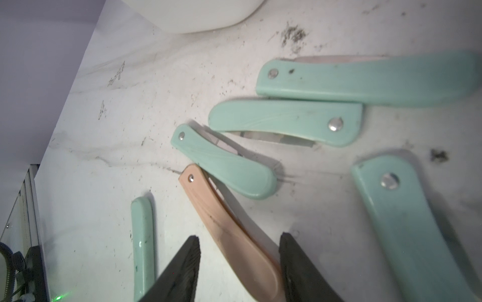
The peach-pink folded plastic knife at (228,227) sideways from the fingers: how far? Reply in plain English.
Taken left-right from the claw, the peach-pink folded plastic knife at (228,227) is located 0.3 inches to the left.
how far is the peach-pink folded plastic knife at (228,227) in front of gripper along the direction its pointing
Reply in plain English.
To be level with the peach-pink folded plastic knife at (228,227), the gripper must still advance 0.5 inches.
